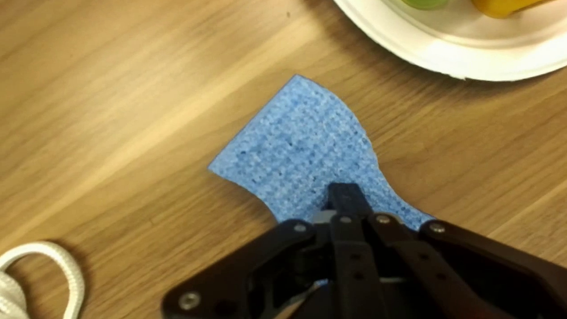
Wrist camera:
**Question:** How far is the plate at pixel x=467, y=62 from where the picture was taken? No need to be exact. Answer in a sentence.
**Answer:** The z-distance from the camera to the plate at pixel x=467, y=62 is 16 cm.

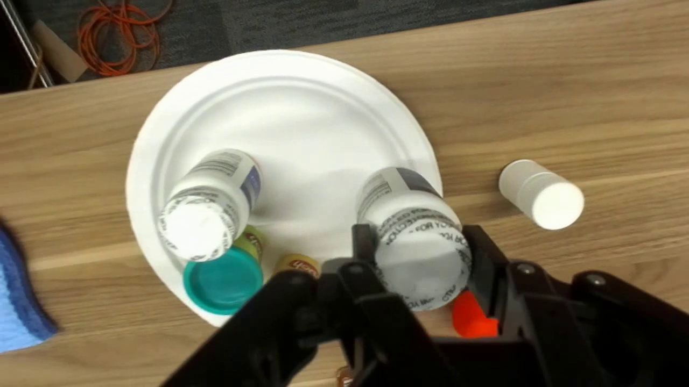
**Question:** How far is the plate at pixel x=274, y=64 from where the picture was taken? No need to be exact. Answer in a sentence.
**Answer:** The z-distance from the camera to the plate at pixel x=274, y=64 is 24 cm.

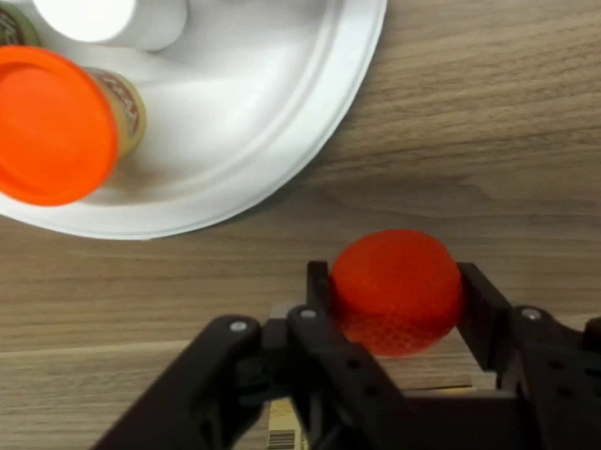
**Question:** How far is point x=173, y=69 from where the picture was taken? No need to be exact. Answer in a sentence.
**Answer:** The z-distance from the camera to point x=173, y=69 is 19 cm.

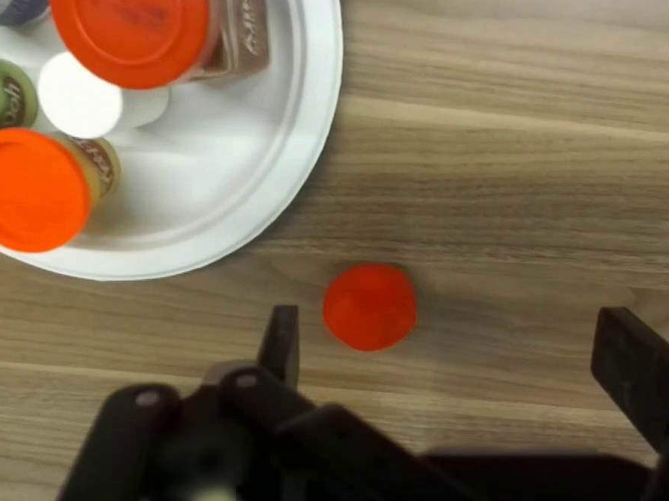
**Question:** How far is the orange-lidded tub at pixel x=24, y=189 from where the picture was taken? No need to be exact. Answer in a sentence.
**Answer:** The z-distance from the camera to the orange-lidded tub at pixel x=24, y=189 is 23 cm.

